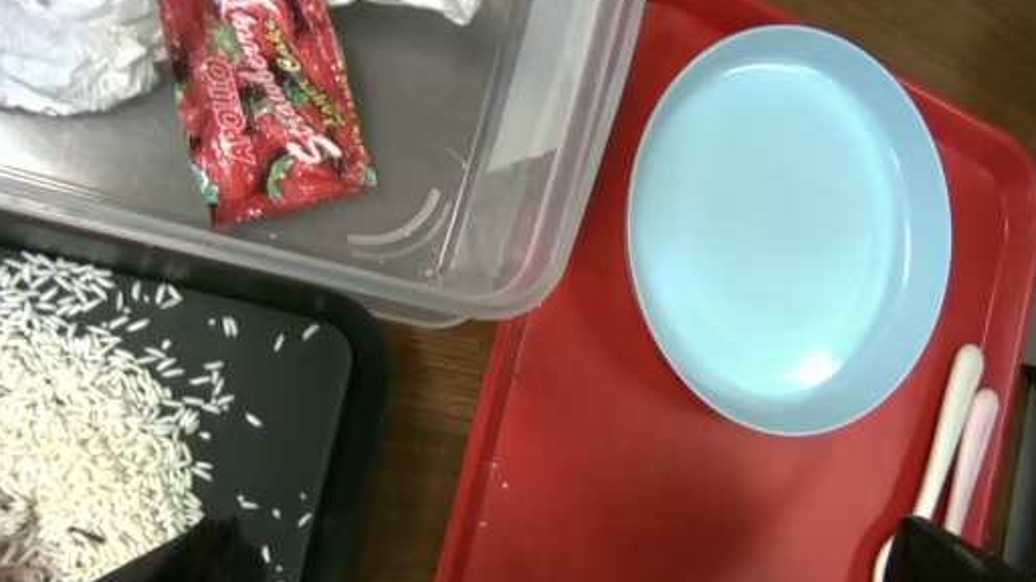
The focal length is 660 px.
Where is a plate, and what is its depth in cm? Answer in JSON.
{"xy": [790, 227], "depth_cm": 31.5}
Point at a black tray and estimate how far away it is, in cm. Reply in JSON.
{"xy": [334, 429], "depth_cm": 24.2}
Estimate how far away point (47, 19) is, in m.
0.19
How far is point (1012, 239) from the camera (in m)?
0.37
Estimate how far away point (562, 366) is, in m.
0.28
